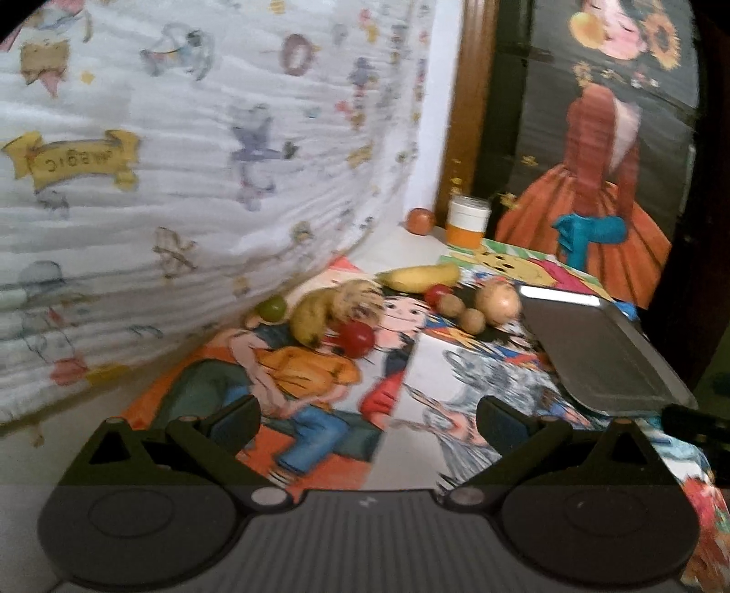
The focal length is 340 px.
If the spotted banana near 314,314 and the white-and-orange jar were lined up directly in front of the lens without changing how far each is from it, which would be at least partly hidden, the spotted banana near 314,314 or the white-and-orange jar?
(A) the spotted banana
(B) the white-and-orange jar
B
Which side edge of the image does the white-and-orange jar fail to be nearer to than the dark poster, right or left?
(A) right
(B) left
A
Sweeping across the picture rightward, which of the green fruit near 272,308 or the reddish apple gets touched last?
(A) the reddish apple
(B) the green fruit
A
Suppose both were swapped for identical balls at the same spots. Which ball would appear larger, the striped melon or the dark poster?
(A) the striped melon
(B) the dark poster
A
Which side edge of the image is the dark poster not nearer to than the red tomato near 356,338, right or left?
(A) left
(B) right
A
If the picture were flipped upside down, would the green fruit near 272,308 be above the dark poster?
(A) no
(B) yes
B
